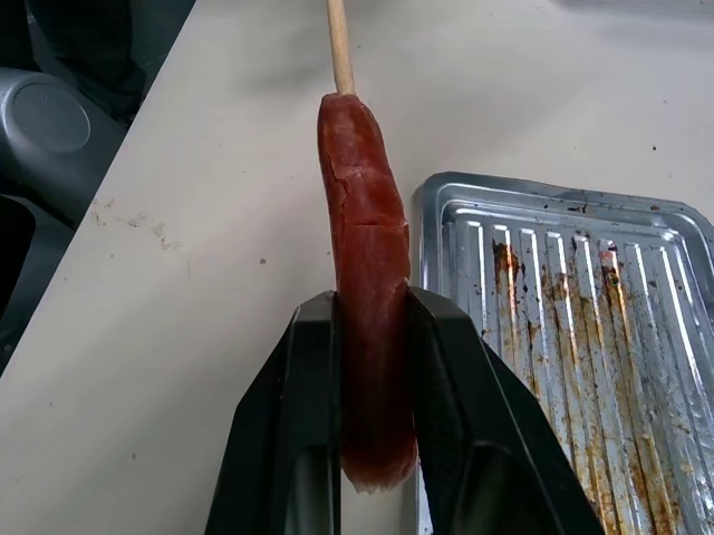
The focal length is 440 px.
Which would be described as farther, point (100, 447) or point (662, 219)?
point (662, 219)

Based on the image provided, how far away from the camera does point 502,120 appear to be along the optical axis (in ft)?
0.78

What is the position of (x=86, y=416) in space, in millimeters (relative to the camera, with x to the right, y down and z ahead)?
(-88, 50, 146)

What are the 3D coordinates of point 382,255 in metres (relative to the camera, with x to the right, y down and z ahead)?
(0.006, -0.002, 0.089)

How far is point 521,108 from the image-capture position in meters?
0.24

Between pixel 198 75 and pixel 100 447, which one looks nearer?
pixel 100 447

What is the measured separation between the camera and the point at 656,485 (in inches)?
6.31

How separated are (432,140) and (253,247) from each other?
0.11 m

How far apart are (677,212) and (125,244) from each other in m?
0.25

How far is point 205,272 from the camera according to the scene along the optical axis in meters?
0.18

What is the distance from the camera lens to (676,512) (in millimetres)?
156

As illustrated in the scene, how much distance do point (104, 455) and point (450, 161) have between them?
19.0 cm

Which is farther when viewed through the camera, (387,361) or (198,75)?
(198,75)

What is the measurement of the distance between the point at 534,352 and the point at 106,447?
0.16 metres

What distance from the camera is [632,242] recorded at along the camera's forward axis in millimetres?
207

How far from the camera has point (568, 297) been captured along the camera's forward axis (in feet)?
0.63

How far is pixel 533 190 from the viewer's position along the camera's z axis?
0.669ft

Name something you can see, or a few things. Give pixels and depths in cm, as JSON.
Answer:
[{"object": "sausage", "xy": [366, 279], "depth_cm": 8.7}]
